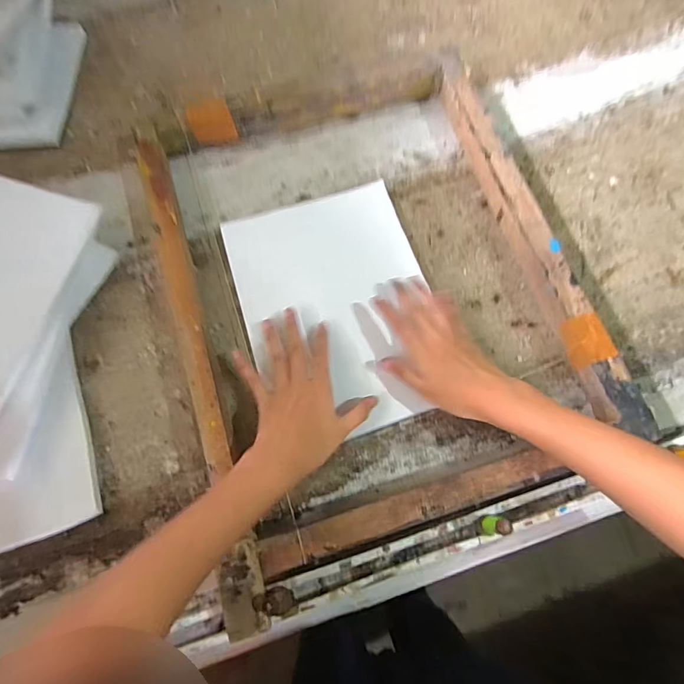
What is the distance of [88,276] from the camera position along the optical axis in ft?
1.506

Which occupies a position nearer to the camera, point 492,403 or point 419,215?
point 492,403

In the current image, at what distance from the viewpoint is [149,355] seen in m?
0.474

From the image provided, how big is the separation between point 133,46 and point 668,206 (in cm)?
71.8

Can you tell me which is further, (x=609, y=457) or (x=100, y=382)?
(x=100, y=382)

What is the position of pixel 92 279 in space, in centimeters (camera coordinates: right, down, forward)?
(-25.7, -6.4, 46.4)

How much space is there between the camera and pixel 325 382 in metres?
0.422

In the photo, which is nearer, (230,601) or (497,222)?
(230,601)

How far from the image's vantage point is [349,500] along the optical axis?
435 millimetres

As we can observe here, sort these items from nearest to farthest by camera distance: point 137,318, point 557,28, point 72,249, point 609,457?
point 609,457, point 72,249, point 137,318, point 557,28

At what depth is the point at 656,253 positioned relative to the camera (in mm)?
519

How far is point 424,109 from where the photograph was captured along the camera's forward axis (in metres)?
0.581

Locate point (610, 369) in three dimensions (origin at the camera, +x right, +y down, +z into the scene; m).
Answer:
(0.255, 0.026, 0.428)

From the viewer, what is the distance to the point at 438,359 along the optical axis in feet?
1.353

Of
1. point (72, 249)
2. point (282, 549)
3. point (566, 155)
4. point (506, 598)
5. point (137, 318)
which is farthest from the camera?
point (506, 598)

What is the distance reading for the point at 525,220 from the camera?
478 millimetres

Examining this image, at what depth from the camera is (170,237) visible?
46.7cm

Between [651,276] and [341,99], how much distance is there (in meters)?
0.419

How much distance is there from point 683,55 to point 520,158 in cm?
30.0

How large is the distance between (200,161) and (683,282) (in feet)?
1.921

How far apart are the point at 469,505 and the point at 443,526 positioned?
0.031 meters

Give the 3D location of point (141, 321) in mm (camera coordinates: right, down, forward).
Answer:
(-217, -22, 488)

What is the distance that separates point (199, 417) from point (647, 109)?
67.2cm
